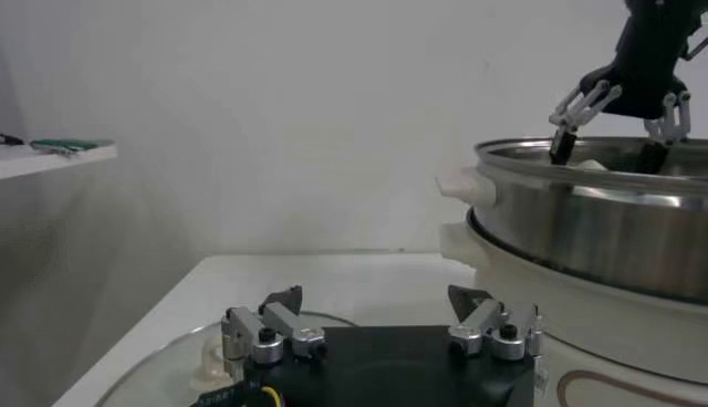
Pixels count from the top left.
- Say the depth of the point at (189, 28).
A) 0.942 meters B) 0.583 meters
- B)
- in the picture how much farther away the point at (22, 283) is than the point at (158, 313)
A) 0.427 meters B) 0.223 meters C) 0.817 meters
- B)
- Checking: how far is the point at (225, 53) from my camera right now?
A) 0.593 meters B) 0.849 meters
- A)
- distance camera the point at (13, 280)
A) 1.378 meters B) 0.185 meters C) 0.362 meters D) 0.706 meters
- D)
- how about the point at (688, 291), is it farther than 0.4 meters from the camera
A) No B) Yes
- A)
